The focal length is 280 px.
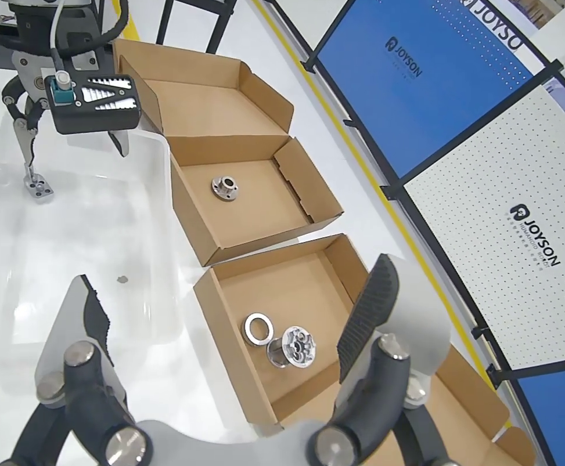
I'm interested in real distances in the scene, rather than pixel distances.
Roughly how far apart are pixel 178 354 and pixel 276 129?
1.713 feet

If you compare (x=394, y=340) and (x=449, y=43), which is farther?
(x=449, y=43)

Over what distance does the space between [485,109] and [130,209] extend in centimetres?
174.1

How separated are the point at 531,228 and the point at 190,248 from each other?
1.60 metres

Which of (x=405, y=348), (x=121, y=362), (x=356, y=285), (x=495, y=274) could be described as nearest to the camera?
(x=405, y=348)

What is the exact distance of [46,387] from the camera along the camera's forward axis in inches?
2.57

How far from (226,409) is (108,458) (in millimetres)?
349

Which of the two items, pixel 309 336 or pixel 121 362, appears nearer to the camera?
pixel 121 362

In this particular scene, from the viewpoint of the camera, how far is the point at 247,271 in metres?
0.47

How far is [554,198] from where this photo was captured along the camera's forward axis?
131.9 cm

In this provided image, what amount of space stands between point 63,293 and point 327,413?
0.35m

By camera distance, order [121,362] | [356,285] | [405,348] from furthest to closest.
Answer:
1. [356,285]
2. [121,362]
3. [405,348]

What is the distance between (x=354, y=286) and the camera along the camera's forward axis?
563 millimetres

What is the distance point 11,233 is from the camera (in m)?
0.29

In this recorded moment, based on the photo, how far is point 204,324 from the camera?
385mm

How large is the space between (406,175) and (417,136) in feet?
0.76

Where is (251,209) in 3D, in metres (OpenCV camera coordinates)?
(-0.063, -0.043, 0.563)

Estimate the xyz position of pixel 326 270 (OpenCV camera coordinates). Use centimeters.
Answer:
(8.5, 7.8, 57.9)

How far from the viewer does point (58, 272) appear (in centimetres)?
30.5

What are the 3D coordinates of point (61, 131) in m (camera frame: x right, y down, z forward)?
(-0.167, -0.077, 0.191)

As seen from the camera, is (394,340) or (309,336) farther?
(309,336)

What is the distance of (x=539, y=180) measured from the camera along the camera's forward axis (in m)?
1.35

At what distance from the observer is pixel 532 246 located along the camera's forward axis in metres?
1.37
